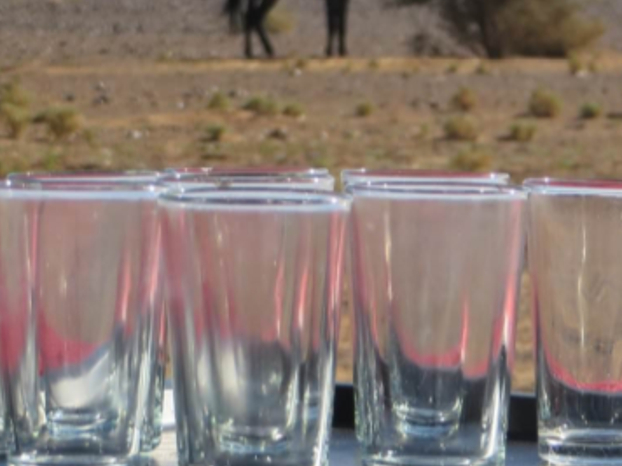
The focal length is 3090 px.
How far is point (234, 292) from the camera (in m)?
0.831
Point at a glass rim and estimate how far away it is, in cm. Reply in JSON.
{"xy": [255, 198], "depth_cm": 83.4}
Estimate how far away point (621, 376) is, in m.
0.986
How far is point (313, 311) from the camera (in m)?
0.836
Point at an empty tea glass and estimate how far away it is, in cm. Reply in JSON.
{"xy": [254, 339], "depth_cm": 83.6}
